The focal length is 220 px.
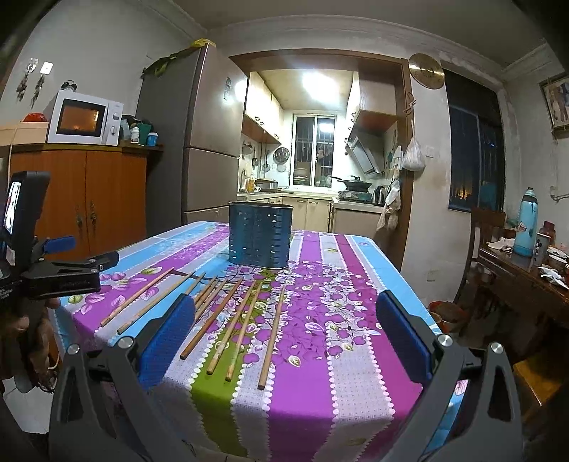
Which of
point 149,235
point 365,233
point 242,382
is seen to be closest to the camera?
point 242,382

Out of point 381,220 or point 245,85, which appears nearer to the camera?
point 245,85

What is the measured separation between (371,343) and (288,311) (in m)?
0.136

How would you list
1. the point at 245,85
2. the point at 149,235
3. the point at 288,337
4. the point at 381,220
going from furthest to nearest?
the point at 381,220 > the point at 245,85 > the point at 149,235 > the point at 288,337

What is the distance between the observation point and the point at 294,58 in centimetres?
143.5

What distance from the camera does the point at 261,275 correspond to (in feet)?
1.476

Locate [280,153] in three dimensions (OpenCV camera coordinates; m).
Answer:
(-0.092, -1.434, 3.669)

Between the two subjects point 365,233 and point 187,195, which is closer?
point 187,195

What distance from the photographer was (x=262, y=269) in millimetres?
483

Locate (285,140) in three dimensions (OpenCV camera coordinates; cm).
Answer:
(-1.1, -168.1, 363.5)

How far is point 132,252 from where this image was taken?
50.5 cm

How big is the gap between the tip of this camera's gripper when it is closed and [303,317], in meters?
0.202

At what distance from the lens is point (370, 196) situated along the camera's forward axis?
2.282 metres

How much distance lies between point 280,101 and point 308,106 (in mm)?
498

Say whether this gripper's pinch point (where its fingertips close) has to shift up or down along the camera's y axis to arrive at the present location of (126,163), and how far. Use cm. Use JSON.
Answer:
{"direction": "up", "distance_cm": 40.0}

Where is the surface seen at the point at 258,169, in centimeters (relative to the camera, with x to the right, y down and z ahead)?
(-47.2, -113.2, 365.2)

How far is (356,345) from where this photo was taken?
24.7 cm

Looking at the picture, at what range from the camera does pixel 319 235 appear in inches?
33.04

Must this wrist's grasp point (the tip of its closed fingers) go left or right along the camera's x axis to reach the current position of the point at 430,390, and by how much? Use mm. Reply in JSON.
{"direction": "right", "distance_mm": 42}

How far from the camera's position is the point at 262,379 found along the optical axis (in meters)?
0.185

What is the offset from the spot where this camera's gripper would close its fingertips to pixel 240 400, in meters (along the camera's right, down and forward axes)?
(-0.044, 0.120, 0.030)

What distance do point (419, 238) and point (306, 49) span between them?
1.806m

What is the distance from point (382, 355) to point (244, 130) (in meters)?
3.016

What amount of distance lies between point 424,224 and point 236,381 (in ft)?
5.586

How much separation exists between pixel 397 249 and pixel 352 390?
165.7cm

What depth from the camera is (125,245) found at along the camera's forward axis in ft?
3.005

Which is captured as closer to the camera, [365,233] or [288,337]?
[288,337]
